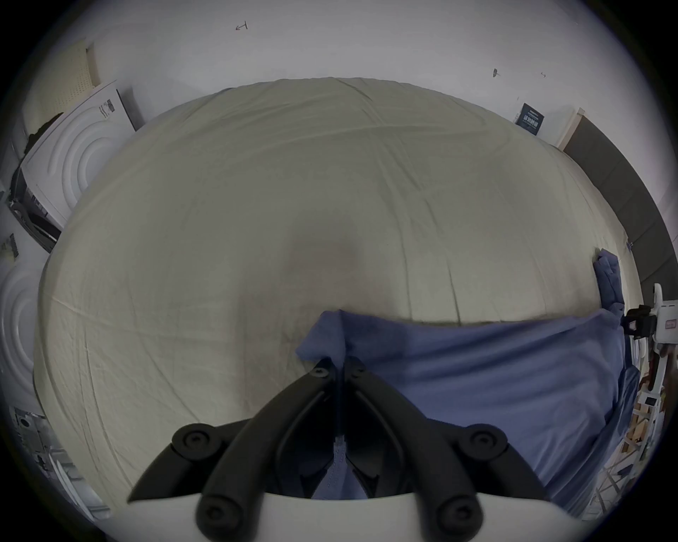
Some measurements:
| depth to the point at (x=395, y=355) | 11.4 cm |
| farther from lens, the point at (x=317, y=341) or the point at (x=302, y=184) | the point at (x=302, y=184) |
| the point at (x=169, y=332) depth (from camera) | 10.6 cm |
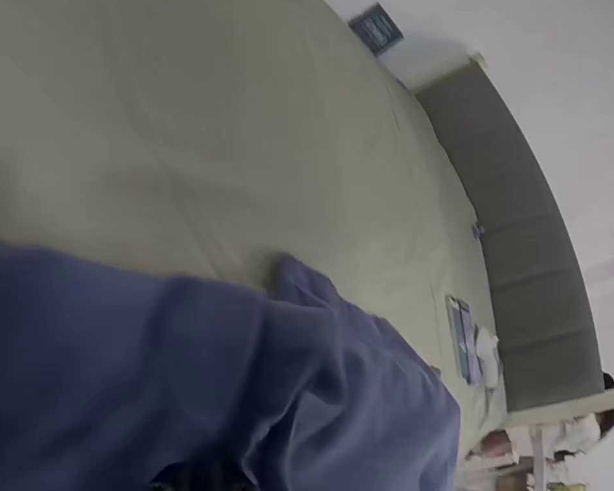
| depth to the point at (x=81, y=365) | 9.8 cm |
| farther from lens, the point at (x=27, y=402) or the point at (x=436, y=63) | the point at (x=436, y=63) |
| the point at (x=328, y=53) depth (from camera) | 55.7 cm |
